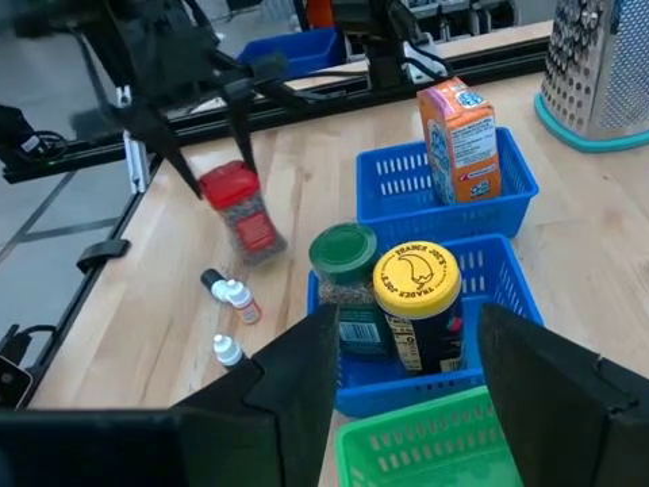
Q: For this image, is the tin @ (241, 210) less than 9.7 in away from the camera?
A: Nope.
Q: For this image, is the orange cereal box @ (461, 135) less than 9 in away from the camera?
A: Nope.
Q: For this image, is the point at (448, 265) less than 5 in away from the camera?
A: Nope.
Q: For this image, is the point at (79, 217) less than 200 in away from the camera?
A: Yep.
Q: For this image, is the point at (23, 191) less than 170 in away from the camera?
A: Yep.
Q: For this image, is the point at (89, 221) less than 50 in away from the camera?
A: Nope.
